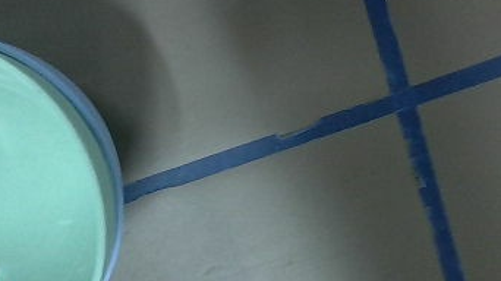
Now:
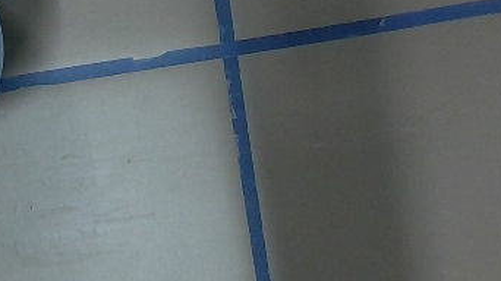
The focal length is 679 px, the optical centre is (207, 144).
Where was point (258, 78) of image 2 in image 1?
[447, 129]
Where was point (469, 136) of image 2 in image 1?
out of view
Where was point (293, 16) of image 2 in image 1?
[483, 43]
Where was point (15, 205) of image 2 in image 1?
out of view
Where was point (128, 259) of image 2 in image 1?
out of view
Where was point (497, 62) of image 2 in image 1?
out of view
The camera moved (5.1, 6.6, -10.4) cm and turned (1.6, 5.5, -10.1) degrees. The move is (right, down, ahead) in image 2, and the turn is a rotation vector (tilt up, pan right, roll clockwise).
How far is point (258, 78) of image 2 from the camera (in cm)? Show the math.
In image 1: (447, 129)
Lens distortion: small
With the camera's turn undone = (447, 129) rotated by (-1.6, -5.5, 10.1) degrees = (374, 184)
Disparity in x = 374 − 258 = 116 px
Pixels from centre = 374 − 207 = 167 px
Depth = (focal length × move right − pixels from centre × move ahead) / disparity = (679 × 5.1 − 167 × (-10.4)) / 116 = (3462.9 − (-1736.8)) / 116 = 5199.7 / 116 = 44.8 cm
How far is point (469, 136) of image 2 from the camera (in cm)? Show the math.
In image 1: out of view, so can't triangulate
Depth by eye ≈ 46.1 cm
